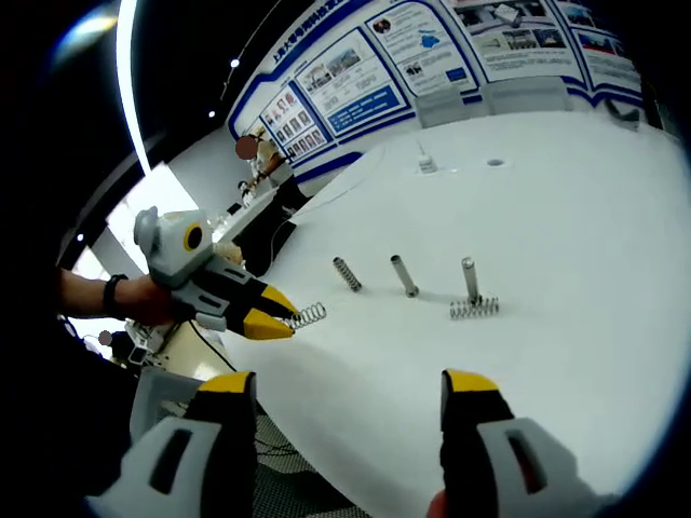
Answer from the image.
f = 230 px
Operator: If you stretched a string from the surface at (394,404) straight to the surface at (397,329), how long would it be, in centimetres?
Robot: 8.6cm
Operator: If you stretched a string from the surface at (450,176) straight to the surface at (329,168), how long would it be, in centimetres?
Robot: 303.8cm
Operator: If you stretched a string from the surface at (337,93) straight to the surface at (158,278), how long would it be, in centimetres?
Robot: 275.3cm
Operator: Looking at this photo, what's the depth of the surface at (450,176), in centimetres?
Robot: 43.8cm
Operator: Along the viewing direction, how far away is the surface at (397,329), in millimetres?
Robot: 243mm
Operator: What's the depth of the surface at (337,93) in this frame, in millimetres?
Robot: 2052mm
